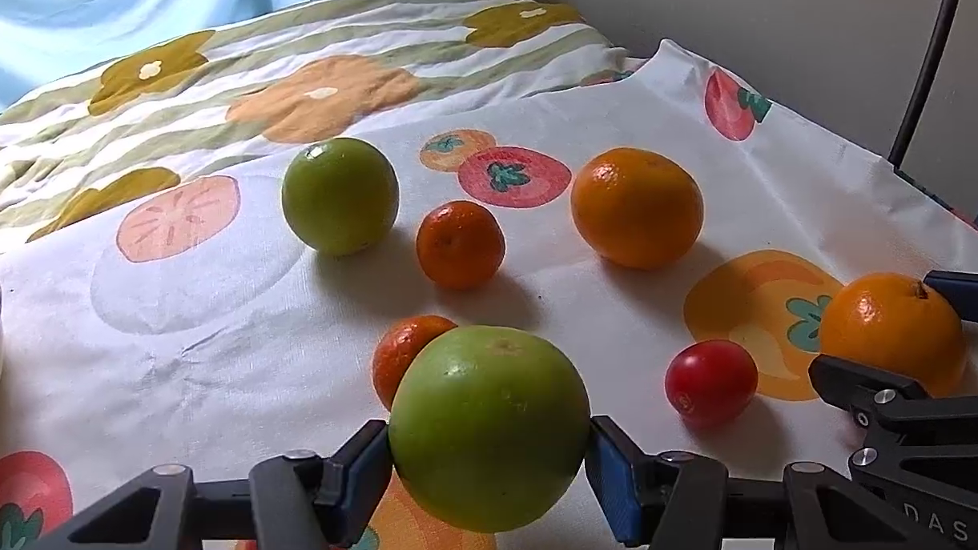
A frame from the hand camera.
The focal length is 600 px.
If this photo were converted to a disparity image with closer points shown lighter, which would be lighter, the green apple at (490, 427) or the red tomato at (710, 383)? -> the green apple
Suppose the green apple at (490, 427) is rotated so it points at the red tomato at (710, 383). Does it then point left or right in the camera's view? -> right
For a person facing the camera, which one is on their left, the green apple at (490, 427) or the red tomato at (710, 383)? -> the red tomato
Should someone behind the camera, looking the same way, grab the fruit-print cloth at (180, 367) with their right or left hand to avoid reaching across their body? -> left
